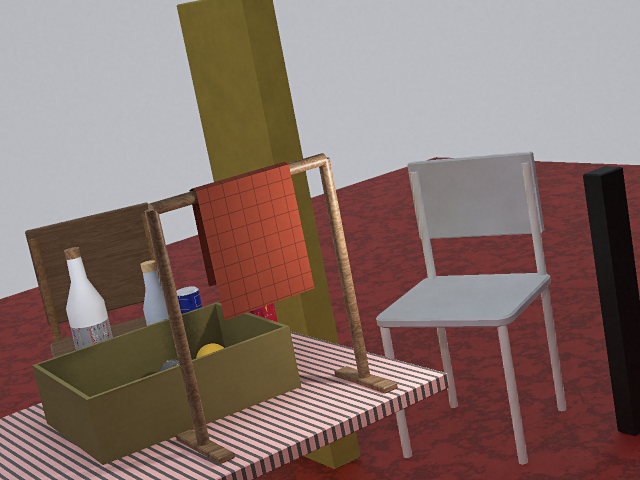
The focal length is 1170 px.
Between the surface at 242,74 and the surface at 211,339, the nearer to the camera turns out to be the surface at 211,339.
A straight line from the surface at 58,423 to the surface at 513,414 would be 1.63 m long.
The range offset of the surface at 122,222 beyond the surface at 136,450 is 1.93 m.
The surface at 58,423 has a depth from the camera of 2.16 m.
